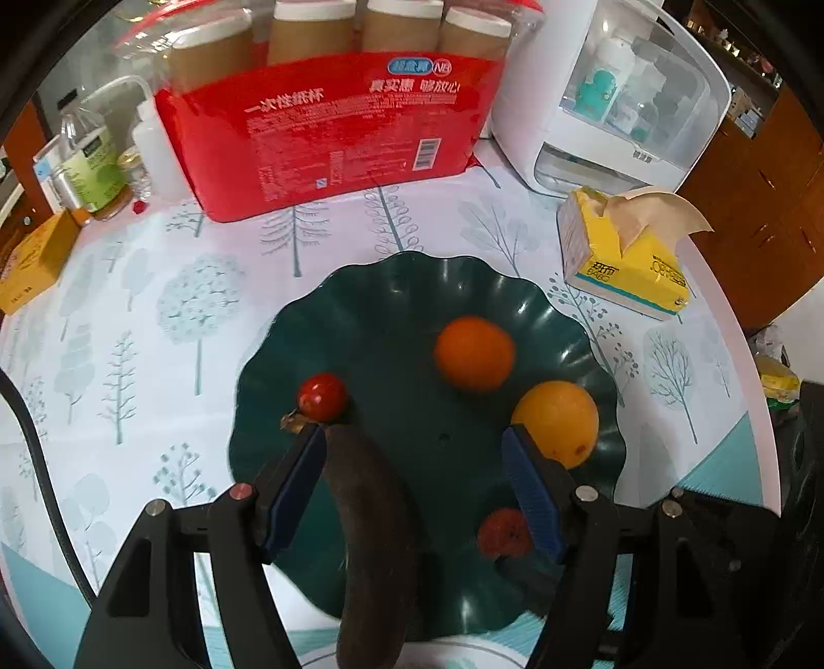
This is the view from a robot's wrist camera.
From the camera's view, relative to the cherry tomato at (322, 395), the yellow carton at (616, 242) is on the right.
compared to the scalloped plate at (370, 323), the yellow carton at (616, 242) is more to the right in this shot.
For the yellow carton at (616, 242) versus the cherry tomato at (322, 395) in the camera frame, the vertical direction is up.
